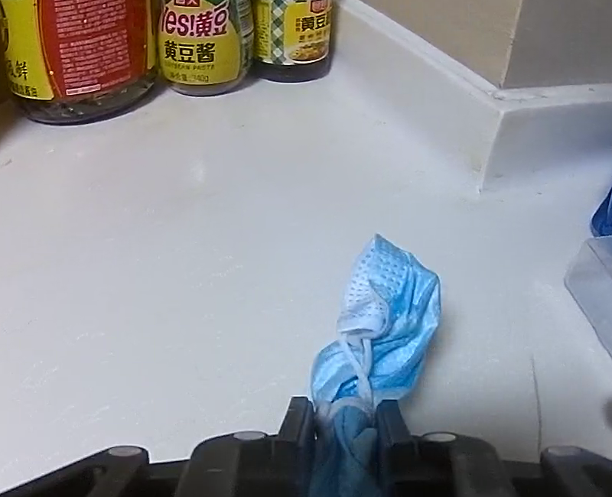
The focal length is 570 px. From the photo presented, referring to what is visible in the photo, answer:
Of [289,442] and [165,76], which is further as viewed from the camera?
[165,76]

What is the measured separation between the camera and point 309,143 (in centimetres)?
35.4

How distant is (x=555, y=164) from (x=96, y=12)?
303 millimetres

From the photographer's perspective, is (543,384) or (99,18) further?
(99,18)

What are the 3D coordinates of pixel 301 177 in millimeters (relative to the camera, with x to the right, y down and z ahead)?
(-3, -40, 324)

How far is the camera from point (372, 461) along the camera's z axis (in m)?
0.138

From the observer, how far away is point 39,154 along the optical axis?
33.7 centimetres

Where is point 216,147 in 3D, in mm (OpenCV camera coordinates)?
(-55, -62, 346)

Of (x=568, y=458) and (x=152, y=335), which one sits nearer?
(x=568, y=458)

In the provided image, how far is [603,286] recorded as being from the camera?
9.83 inches

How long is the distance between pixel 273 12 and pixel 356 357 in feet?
0.993

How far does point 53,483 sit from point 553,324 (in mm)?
226

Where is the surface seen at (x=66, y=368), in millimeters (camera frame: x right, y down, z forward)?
(-98, 48, 215)

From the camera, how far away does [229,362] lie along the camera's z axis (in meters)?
0.224

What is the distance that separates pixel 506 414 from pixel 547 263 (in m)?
0.102

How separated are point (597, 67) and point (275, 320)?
258 mm

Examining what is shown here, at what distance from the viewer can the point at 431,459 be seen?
0.104 metres

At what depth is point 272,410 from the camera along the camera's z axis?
207 mm

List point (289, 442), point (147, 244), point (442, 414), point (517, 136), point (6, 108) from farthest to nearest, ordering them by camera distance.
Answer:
point (6, 108) > point (517, 136) > point (147, 244) > point (442, 414) > point (289, 442)

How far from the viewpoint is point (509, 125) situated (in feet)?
0.976

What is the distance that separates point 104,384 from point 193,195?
128 millimetres

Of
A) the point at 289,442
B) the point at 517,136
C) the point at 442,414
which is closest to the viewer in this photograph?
the point at 289,442

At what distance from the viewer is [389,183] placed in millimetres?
324
